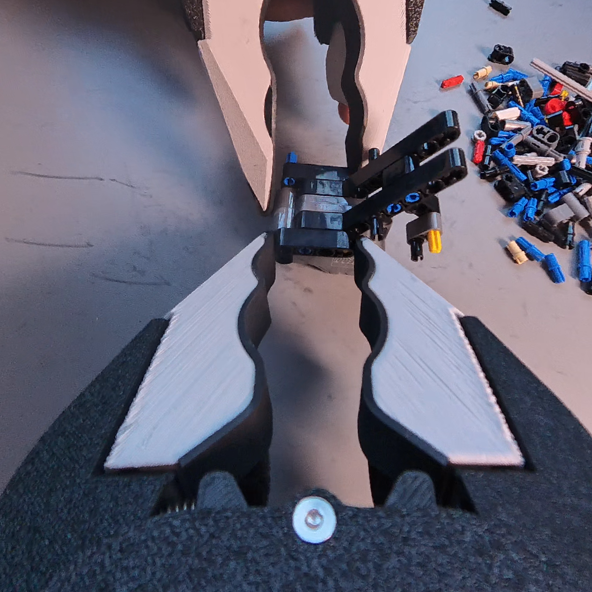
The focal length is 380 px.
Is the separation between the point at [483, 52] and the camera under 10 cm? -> No
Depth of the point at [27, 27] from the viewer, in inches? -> 8.8 in
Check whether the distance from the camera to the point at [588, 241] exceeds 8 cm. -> Yes
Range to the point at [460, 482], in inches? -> 2.4 in
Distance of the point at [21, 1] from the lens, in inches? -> 9.0 in
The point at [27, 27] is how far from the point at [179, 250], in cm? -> 17.4 cm
